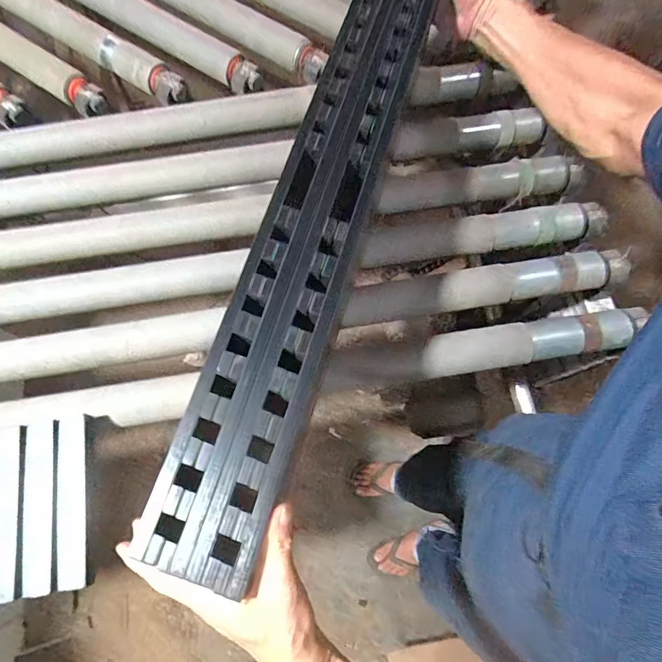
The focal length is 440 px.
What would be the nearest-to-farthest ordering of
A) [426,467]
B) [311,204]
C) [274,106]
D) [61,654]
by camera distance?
[311,204] → [274,106] → [426,467] → [61,654]

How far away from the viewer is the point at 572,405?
83.1cm

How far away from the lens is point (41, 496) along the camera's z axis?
1.544 ft

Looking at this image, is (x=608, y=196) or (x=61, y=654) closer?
(x=608, y=196)

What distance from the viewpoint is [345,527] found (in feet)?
4.300

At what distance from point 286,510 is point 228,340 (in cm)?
14.1

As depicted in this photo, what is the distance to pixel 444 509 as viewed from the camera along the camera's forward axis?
863mm

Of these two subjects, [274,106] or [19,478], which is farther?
[274,106]

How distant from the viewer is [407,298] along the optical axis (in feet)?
1.944

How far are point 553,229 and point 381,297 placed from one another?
268 mm

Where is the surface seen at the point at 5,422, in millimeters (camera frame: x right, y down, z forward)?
(-378, 106, 489)

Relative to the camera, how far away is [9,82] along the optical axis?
821 mm

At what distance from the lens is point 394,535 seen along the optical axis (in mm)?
1291

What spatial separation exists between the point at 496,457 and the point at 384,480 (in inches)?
32.98

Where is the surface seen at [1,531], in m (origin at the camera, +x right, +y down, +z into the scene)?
(-0.352, 0.214, 0.450)

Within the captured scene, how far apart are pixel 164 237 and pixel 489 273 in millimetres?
447

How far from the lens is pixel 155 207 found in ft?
2.008

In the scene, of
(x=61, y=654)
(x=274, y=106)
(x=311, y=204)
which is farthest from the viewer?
(x=61, y=654)

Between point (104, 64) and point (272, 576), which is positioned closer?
point (272, 576)

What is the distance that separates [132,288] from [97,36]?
0.454 m

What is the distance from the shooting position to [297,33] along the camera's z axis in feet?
2.318

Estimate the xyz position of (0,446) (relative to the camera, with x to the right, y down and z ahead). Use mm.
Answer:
(-374, 130, 477)

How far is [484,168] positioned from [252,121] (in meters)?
0.357
